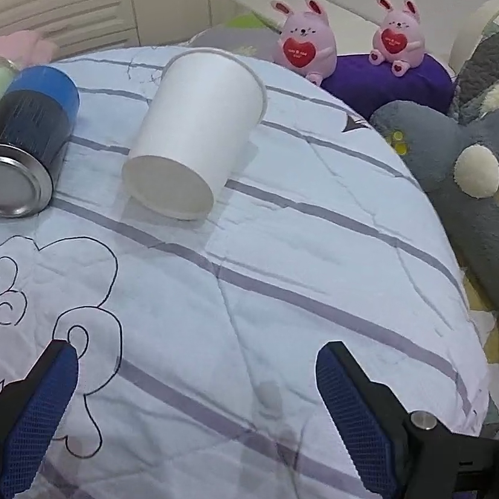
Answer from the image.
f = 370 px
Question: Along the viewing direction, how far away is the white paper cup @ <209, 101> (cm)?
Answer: 19.0 centimeters

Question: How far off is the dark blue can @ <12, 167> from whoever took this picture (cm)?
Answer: 19.8 centimeters

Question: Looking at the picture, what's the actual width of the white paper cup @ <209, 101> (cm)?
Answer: 5.7 centimeters

